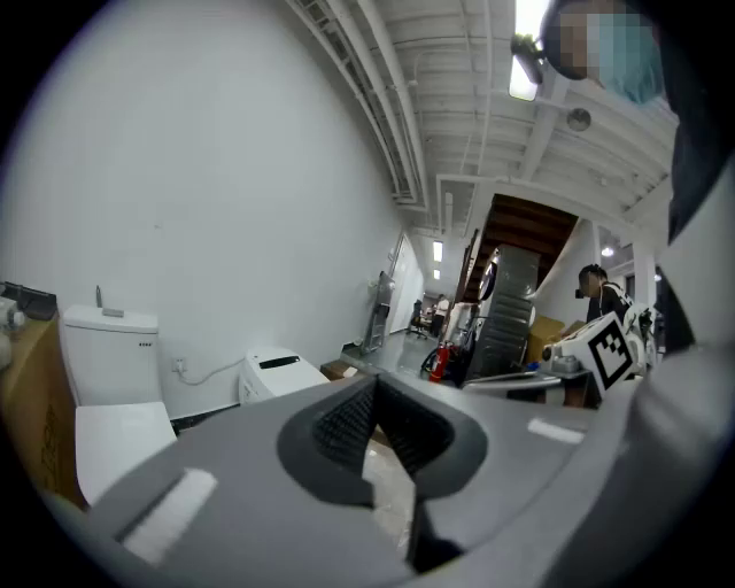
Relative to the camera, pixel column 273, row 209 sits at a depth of 0.838 m.
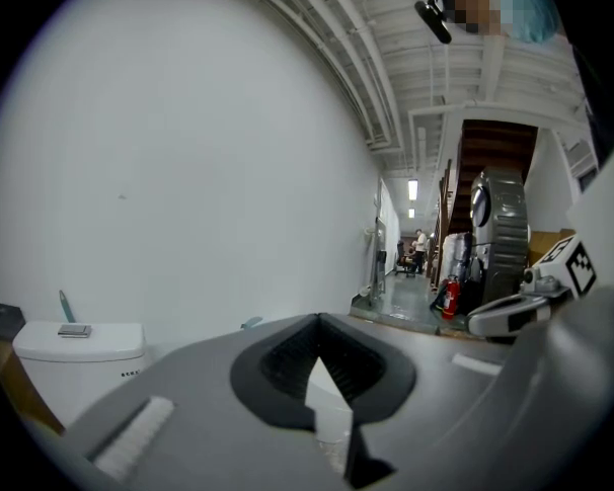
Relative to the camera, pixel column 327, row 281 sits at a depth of 1.171 m.
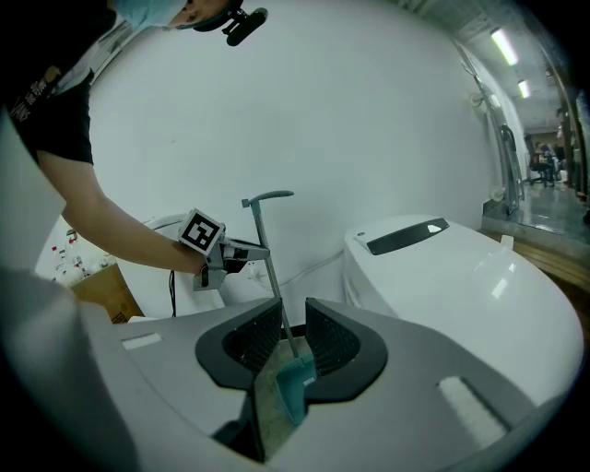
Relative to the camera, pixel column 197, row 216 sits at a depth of 0.226 m.
